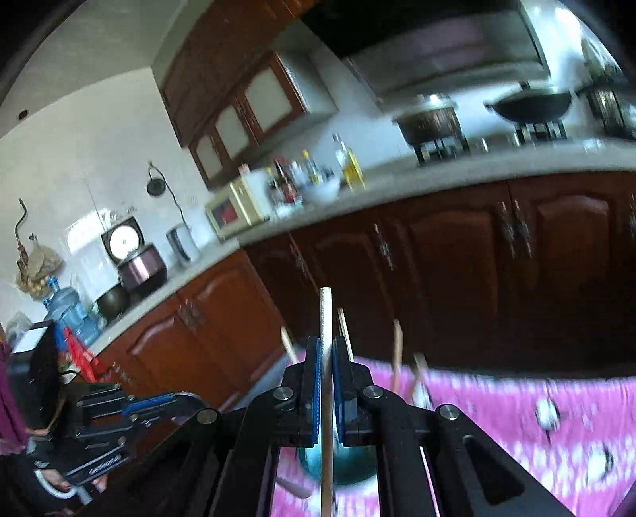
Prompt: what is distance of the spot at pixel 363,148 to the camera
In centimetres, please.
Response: 113.3cm.

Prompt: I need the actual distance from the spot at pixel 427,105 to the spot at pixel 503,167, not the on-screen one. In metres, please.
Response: 0.326m.

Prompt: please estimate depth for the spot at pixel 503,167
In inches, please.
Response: 16.1in.

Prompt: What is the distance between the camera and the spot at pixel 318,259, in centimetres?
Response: 97.2cm.

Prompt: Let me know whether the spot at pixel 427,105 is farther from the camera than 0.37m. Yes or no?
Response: Yes.

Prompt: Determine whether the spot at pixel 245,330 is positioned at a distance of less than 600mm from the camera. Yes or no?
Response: No.

